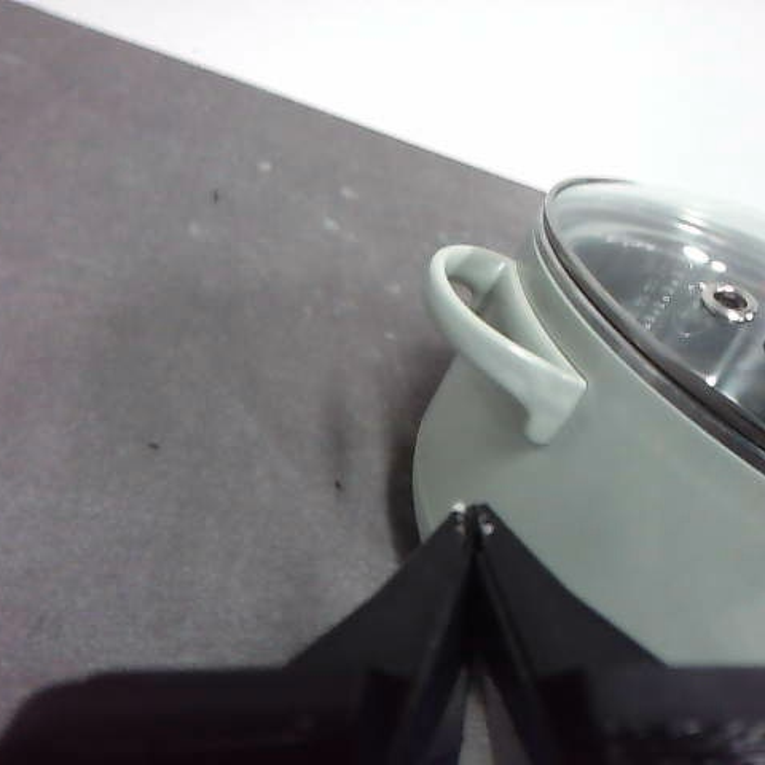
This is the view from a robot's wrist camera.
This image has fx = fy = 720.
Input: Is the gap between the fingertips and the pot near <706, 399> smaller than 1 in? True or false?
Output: False
